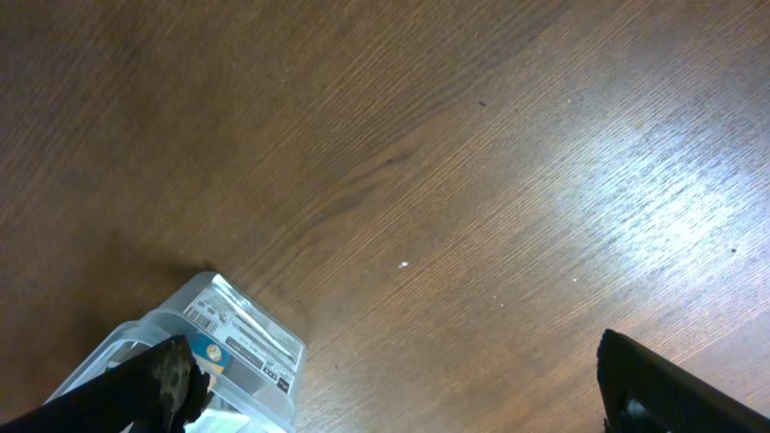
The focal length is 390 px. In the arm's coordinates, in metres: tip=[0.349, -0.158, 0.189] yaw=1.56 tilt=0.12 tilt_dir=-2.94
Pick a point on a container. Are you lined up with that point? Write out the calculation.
Container: at (249, 353)
Going straight down, the gripper lands at: (390, 180)
Gap right in the image ≈ -0.095 m
Gap up in the image ≈ -0.111 m
Image right, in the arm's axes = (cos(yaw), sin(yaw)) = (cos(1.56), sin(1.56)) = (0.011, 1.000)
Image up, in the arm's axes = (-sin(yaw), cos(yaw)) = (-1.000, 0.011)
Move = gap right * image right + gap up * image up = -0.095 * (0.011, 1.000) + (-0.111) * (-1.000, 0.011) = (0.110, -0.096) m
Target = tip + move = (0.349, -0.158) + (0.110, -0.096) = (0.459, -0.254) m
Distance to move = sqrt(0.110^2 + (-0.096)^2) = 0.146 m
Lined up (within 0.02 m)? 0.146 >= 0.02, so no
